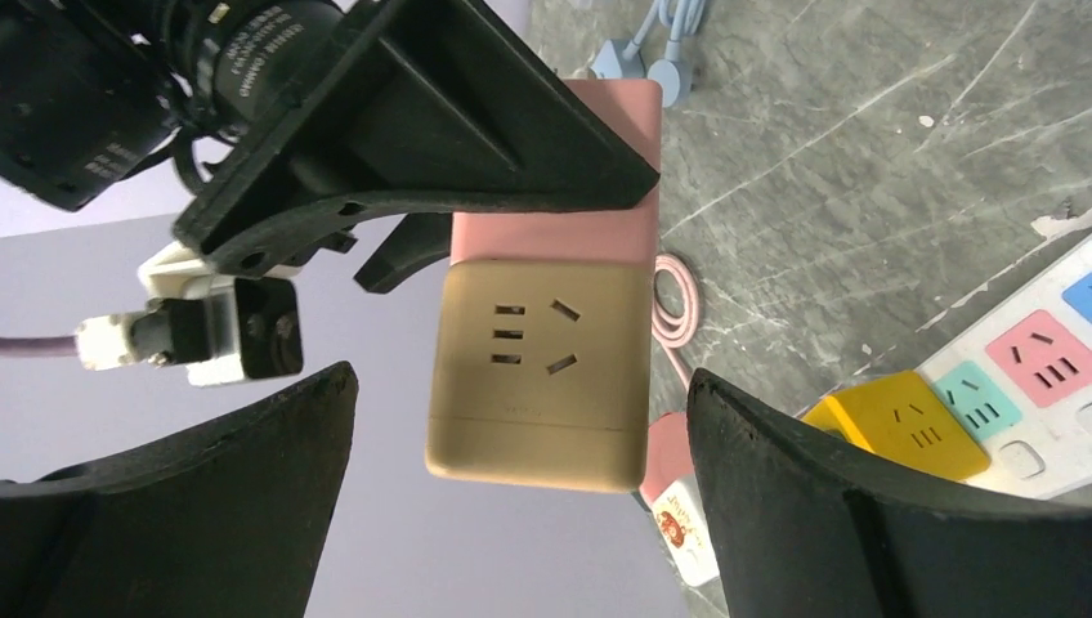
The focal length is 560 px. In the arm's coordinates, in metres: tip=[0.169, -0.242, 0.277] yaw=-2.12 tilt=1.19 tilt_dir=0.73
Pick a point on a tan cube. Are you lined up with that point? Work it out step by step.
Tan cube: pixel (541, 374)
Going straight down, the gripper lands at: (521, 377)
Offset right in the image ~ 0.008 m
Offset up in the image ~ 0.007 m
Image right, in the arm's axes = (cos(yaw), sin(yaw)) = (cos(-2.12), sin(-2.12)) = (-0.522, -0.853)
Image up, in the arm's axes = (-sin(yaw), cos(yaw)) = (0.853, -0.522)
Move = offset right * image right + offset up * image up = 0.008 * (-0.522, -0.853) + 0.007 * (0.853, -0.522) = (0.002, -0.010) m
Target = tip + move = (0.169, -0.242) + (0.002, -0.010) = (0.171, -0.252) m
Distance to move = sqrt(0.002**2 + (-0.010)**2) = 0.010 m
Lined up (within 0.02 m)? 0.010 < 0.02, so yes
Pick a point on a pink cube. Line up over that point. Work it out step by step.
Pink cube: pixel (568, 237)
Going straight down, the gripper lands at: (521, 377)
Offset right in the image ~ -0.019 m (measured in the arm's xy plane; from this camera angle, the point appears right of the landing spot)
Offset up in the image ~ 0.029 m
Image right, in the arm's axes = (cos(yaw), sin(yaw)) = (cos(-2.12), sin(-2.12)) = (-0.522, -0.853)
Image up, in the arm's axes = (-sin(yaw), cos(yaw)) = (0.853, -0.522)
Move = offset right * image right + offset up * image up = -0.019 * (-0.522, -0.853) + 0.029 * (0.853, -0.522) = (0.035, 0.001) m
Target = tip + move = (0.169, -0.242) + (0.035, 0.001) = (0.204, -0.241) m
Distance to move = sqrt(0.035**2 + 0.001**2) = 0.035 m
Lined up to begin with (within 0.02 m)? 0.035 >= 0.02, so no
